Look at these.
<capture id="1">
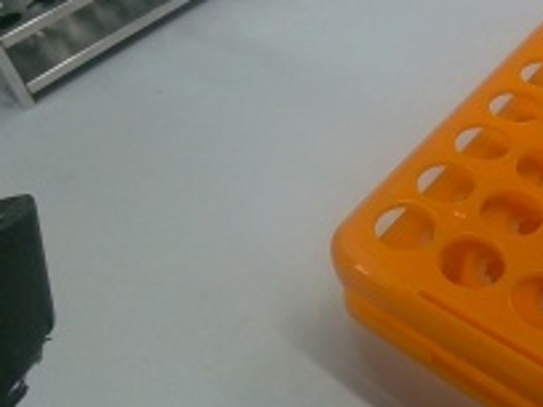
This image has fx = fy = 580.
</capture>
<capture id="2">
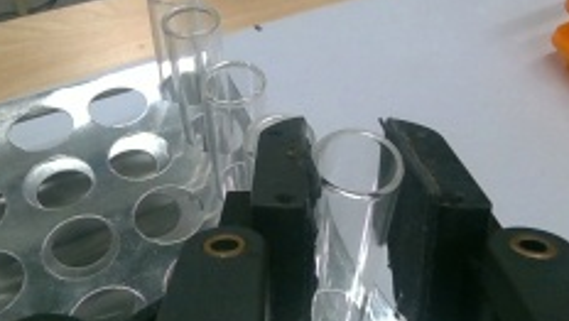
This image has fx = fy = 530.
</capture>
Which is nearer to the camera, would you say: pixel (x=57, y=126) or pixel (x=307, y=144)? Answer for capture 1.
pixel (x=307, y=144)
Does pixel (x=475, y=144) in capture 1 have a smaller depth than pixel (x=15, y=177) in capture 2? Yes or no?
no
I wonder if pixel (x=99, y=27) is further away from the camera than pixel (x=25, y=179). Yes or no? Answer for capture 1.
yes
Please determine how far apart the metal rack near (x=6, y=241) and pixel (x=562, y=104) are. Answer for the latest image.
around 28.9 centimeters
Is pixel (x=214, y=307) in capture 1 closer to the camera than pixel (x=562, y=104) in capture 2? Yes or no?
yes
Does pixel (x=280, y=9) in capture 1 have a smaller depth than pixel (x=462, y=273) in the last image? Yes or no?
no
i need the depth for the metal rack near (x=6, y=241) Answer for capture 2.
around 13.6 centimeters
